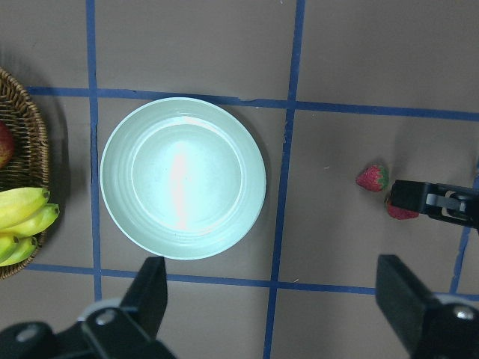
(1) The plate seen at (183, 175) less wide than 10 in? Answer yes or no.
Solution: yes
